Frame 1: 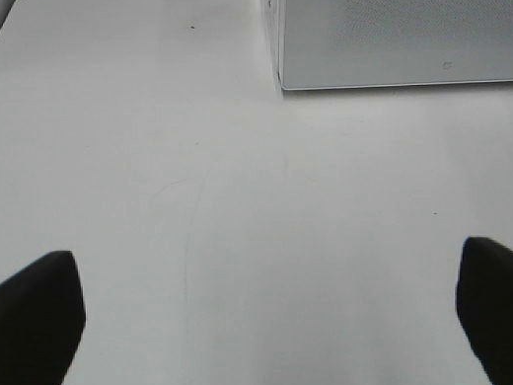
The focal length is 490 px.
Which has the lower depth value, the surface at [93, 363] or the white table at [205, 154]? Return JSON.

{"value": "surface at [93, 363]"}

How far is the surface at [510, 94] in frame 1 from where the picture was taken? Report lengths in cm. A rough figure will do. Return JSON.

{"value_cm": 52}

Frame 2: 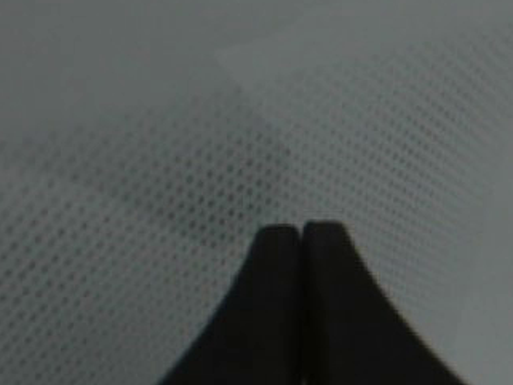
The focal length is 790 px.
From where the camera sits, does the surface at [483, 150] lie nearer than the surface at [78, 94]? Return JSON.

{"value": false}

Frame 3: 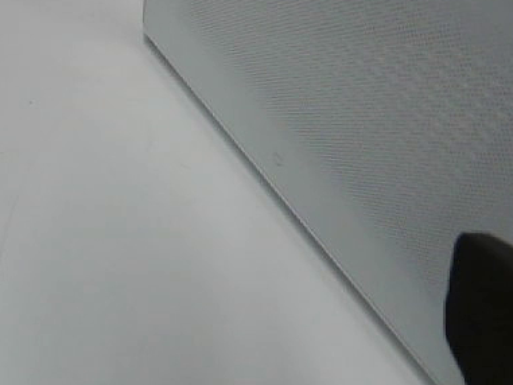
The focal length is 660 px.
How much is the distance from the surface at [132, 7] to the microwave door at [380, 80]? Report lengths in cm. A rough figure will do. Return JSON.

{"value_cm": 31}

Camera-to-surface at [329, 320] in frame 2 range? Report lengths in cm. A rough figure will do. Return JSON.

{"value_cm": 9}

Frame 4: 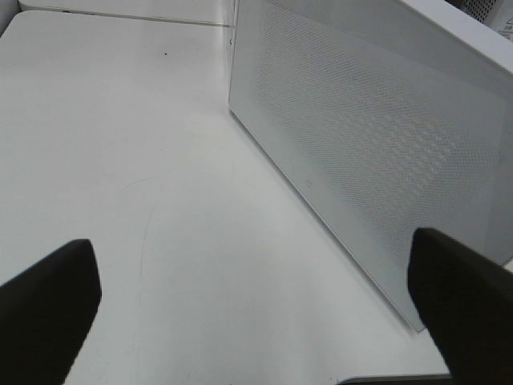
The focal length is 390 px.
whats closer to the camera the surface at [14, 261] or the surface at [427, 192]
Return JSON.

{"value": "surface at [427, 192]"}

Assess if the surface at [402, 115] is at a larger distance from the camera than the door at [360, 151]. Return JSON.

{"value": false}

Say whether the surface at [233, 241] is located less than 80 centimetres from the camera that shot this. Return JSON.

{"value": true}

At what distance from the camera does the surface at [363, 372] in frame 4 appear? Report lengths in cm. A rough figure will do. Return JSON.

{"value_cm": 35}

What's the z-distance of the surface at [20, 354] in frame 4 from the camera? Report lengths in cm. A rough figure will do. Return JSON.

{"value_cm": 8}

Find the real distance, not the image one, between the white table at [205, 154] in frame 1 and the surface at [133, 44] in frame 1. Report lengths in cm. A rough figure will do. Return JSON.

{"value_cm": 22}

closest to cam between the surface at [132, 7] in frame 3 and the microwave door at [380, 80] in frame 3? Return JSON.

{"value": "microwave door at [380, 80] in frame 3"}

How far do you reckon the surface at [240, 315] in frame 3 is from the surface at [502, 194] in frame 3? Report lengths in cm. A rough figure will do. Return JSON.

{"value_cm": 17}

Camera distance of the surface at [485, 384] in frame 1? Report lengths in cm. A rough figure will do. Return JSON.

{"value_cm": 34}

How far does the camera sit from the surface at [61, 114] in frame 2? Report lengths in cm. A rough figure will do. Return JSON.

{"value_cm": 11}

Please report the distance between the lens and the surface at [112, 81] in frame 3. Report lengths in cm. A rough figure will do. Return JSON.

{"value_cm": 52}

